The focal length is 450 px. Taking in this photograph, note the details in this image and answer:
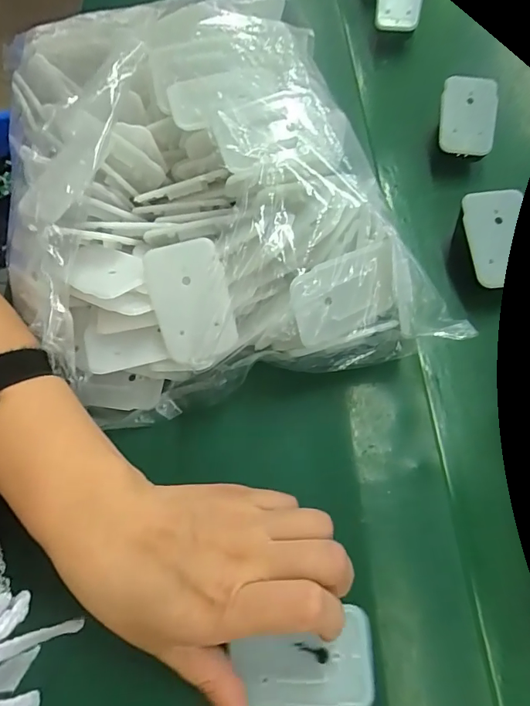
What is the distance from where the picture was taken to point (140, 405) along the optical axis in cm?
28.8

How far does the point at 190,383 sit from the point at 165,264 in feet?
0.239

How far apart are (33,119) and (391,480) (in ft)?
1.124

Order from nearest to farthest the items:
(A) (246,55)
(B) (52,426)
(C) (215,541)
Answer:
(C) (215,541) → (B) (52,426) → (A) (246,55)

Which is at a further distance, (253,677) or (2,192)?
(2,192)

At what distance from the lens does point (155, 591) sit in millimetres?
190

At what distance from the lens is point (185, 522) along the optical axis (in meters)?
0.210

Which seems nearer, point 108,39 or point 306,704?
point 306,704

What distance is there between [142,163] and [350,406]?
0.702ft

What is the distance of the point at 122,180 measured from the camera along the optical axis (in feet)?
1.008

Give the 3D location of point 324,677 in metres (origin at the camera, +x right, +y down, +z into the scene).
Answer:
(0.029, 0.157, 0.217)

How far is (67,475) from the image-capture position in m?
0.215

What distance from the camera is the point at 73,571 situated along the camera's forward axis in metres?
0.201

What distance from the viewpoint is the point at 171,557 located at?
0.199m

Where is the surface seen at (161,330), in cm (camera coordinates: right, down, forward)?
(-6.3, -1.3, 27.3)

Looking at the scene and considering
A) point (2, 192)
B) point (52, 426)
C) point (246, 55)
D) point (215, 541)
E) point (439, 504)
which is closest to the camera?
point (215, 541)

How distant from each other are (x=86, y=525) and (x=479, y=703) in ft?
0.656

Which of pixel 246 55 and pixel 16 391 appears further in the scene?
pixel 246 55

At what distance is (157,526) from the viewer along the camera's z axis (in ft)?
0.681

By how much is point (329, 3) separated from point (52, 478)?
1.770 ft

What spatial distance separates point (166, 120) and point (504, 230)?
235 millimetres

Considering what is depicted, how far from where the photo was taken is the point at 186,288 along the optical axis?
0.860 feet

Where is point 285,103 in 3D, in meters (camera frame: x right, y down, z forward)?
(0.012, -0.150, 0.269)
